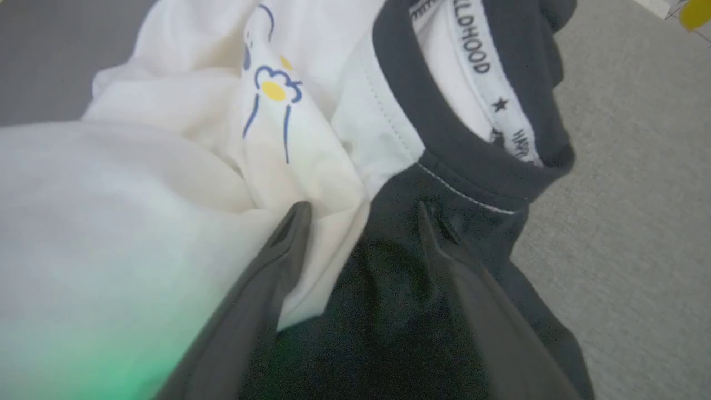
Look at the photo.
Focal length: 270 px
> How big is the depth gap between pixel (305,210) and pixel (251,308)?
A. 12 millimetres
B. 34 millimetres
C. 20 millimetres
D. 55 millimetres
B. 34 millimetres
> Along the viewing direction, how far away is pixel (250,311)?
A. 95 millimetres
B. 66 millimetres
B. 66 millimetres
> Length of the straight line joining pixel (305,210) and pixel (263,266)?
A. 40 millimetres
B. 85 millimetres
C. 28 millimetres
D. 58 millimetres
C. 28 millimetres
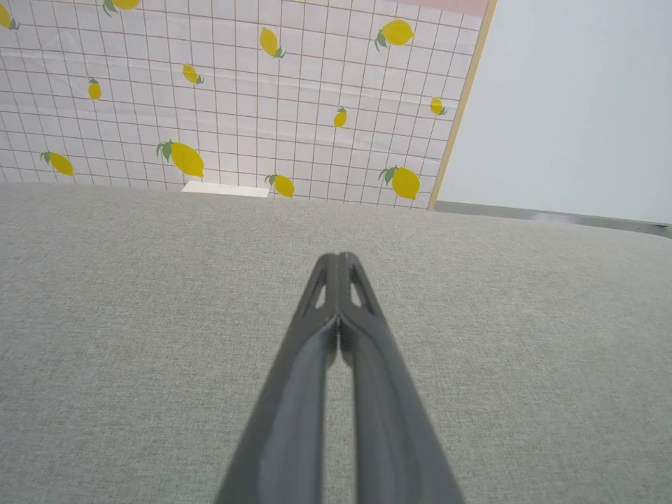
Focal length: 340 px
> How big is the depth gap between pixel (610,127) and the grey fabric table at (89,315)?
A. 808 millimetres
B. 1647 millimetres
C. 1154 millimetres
A. 808 millimetres
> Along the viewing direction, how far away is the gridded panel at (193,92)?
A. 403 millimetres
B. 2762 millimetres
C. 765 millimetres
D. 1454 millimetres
C. 765 millimetres
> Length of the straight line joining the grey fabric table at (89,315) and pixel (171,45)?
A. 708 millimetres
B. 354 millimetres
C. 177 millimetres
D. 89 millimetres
A. 708 millimetres
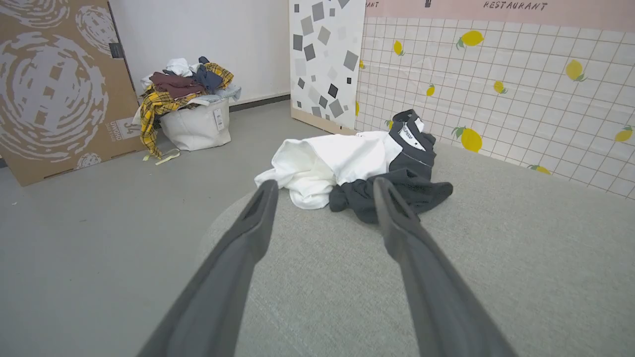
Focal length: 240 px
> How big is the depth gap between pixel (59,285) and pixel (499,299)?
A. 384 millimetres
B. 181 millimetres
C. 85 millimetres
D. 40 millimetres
A. 384 millimetres
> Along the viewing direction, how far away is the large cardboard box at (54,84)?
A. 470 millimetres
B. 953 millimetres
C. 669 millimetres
B. 953 millimetres
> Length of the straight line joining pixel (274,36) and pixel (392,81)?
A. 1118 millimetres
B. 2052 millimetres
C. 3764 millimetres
A. 1118 millimetres
